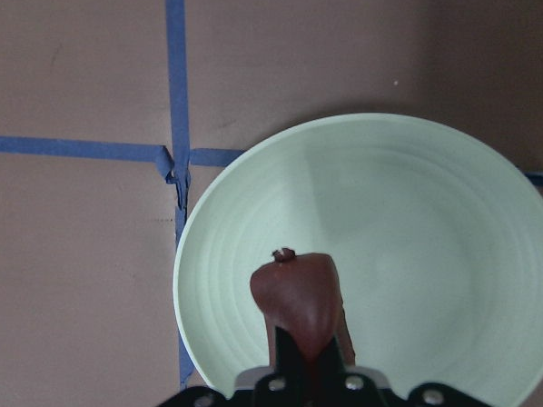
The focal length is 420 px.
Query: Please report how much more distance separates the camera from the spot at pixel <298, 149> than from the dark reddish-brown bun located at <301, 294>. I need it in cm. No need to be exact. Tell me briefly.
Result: 8cm more distance.
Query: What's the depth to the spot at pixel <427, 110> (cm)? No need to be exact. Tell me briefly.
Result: Estimated at 23cm.
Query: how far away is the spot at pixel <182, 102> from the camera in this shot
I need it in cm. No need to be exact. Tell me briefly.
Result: 25cm from the camera.
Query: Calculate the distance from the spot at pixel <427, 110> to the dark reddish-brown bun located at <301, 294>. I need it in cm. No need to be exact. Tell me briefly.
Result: Close to 14cm.
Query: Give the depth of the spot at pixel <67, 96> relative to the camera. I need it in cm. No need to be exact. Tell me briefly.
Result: 26cm.
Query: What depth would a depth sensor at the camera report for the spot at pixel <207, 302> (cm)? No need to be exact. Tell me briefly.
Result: Maybe 26cm.
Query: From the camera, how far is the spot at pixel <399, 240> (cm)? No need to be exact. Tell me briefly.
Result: 25cm from the camera.
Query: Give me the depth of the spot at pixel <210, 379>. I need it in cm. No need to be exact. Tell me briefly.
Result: About 26cm.
